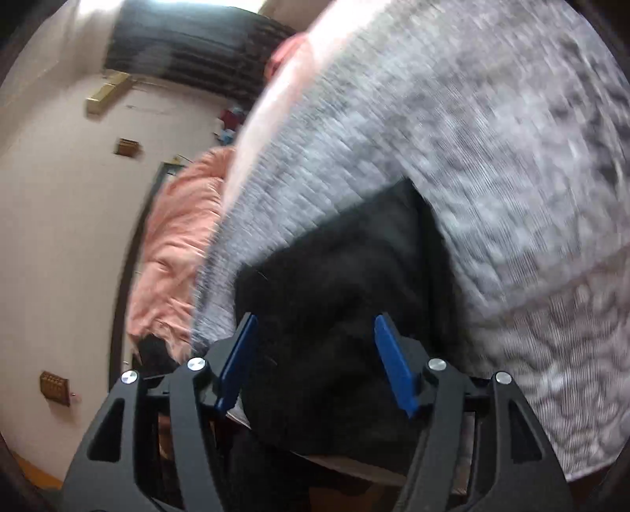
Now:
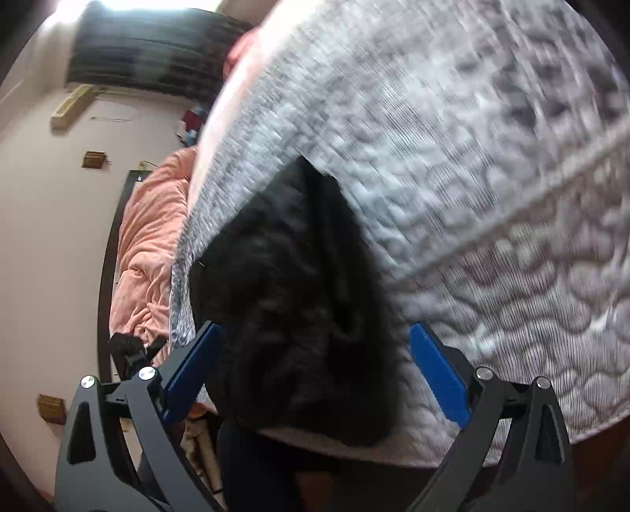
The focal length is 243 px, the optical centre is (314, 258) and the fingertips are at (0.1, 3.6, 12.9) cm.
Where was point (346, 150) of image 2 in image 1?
[435, 174]
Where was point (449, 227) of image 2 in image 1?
[541, 271]
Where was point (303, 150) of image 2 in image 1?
[380, 166]
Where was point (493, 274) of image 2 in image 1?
[571, 317]
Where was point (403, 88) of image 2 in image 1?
[496, 121]
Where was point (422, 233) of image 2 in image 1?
[516, 273]
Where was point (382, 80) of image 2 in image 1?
[472, 107]
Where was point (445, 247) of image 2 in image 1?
[536, 290]
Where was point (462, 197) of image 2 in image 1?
[556, 244]
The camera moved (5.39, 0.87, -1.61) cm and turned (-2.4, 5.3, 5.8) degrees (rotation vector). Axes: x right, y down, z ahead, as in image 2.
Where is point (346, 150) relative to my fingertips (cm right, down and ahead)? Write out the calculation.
In image 1: (435, 174)
Lens distortion: too large to triangulate
Depth by eye ≈ 21.5 cm
Right of the camera ≈ 3.0 cm
Down from the camera ≈ -10.4 cm
From the fingertips = (right, down, depth) - fingertips = (3.0, -10.4, 21.5) - (0.1, 3.6, 12.9) = (2.9, -14.0, 8.6) cm
Would closing now pinch that exact spot? no
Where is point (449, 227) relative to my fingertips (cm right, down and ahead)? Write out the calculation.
In image 1: (541, 271)
Lens distortion: too large to triangulate
Depth by eye ≈ 13.7 cm
Right of the camera ≈ 8.6 cm
Down from the camera ≈ -2.0 cm
From the fingertips = (right, down, depth) - fingertips = (8.6, -2.0, 13.7) - (0.1, 3.6, 12.9) = (8.5, -5.6, 0.8) cm
Would closing now pinch that exact spot? no
